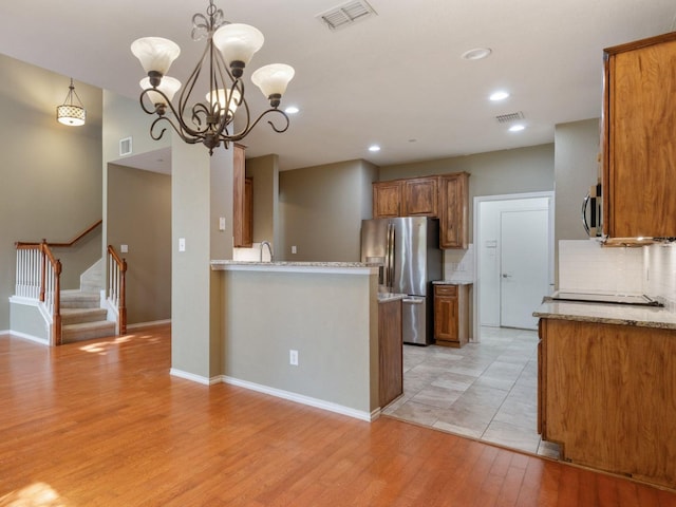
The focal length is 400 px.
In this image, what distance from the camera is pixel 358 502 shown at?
6.13ft

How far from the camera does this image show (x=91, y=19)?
2.35m

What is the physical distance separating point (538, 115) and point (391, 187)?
7.82 ft

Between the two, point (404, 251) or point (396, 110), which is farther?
point (404, 251)

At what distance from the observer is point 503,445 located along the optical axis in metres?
2.44

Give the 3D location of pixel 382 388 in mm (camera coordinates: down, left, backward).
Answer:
(1017, -339, -3010)

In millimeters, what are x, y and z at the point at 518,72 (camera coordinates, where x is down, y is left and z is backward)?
(-1380, -1372, -3035)

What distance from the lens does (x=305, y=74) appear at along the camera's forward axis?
3.08 metres

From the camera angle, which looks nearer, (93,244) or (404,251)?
(404,251)

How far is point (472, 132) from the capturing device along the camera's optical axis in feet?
15.0

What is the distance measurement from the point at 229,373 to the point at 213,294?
73cm

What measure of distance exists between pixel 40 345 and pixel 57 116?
355cm

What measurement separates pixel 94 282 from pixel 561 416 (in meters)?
6.78

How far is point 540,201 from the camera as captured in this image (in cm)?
617

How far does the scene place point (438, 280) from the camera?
5.67m

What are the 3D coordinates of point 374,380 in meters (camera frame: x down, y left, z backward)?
(0.92, -0.26, -2.87)

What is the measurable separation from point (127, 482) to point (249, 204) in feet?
14.0

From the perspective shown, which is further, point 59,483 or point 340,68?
point 340,68

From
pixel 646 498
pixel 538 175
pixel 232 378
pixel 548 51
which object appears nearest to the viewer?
pixel 646 498

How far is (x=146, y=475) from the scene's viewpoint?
208cm

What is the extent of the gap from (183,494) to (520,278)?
5840 millimetres

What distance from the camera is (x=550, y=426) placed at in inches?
88.8

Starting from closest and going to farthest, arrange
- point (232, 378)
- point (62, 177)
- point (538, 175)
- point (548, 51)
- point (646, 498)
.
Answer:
point (646, 498) → point (548, 51) → point (232, 378) → point (538, 175) → point (62, 177)
